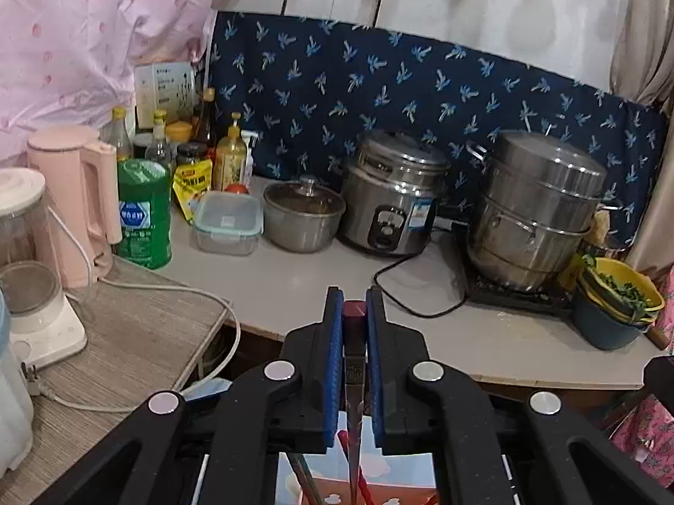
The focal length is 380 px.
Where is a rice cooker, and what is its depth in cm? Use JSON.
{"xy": [395, 175], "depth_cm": 81.5}
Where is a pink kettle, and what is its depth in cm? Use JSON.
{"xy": [77, 164], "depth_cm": 44.1}
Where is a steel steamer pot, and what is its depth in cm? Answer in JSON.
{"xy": [543, 189], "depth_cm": 68.5}
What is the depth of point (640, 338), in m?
0.74
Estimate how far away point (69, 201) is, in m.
0.45
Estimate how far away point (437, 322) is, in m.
0.70
